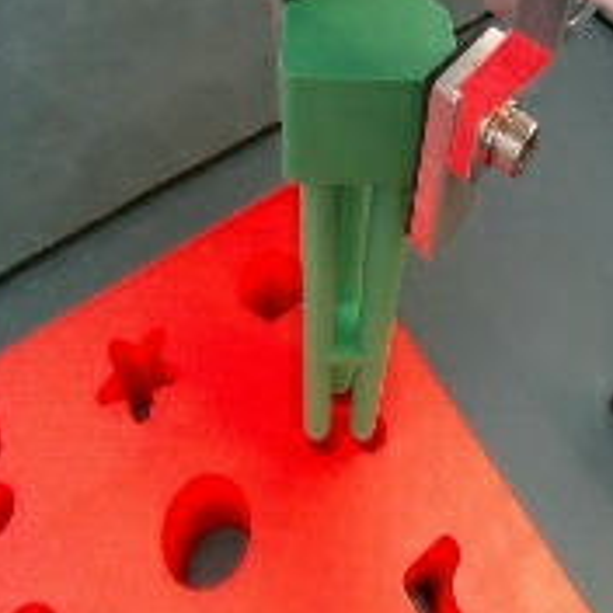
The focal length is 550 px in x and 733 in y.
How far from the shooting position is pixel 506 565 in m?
0.217

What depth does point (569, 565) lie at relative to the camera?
26.5cm

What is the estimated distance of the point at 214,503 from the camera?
252mm

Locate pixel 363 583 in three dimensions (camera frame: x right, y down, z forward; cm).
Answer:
(2.3, 8.0, 21.5)

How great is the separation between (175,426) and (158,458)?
12 millimetres

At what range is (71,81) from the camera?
0.337 m

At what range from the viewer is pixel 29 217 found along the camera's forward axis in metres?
0.336

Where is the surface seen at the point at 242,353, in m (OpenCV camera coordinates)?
(-0.030, 0.016, 0.260)

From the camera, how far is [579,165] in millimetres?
385

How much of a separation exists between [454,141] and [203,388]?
0.167 m

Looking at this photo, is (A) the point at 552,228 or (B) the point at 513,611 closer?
(B) the point at 513,611

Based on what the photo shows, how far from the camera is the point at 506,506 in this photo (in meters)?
0.227

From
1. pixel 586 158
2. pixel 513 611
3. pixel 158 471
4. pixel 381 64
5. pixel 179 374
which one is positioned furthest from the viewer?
pixel 586 158

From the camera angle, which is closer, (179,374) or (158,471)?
(158,471)

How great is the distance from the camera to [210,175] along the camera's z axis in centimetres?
37.6

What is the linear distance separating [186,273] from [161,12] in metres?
0.154

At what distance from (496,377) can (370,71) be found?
222mm

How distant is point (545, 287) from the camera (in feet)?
1.107

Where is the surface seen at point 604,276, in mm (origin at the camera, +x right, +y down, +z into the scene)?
(193, -14, 341)

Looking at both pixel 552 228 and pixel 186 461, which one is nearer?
pixel 186 461

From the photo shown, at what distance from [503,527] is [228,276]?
0.154m

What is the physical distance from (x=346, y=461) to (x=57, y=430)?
0.412 feet

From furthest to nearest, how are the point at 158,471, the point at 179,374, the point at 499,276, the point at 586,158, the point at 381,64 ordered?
1. the point at 586,158
2. the point at 499,276
3. the point at 179,374
4. the point at 158,471
5. the point at 381,64
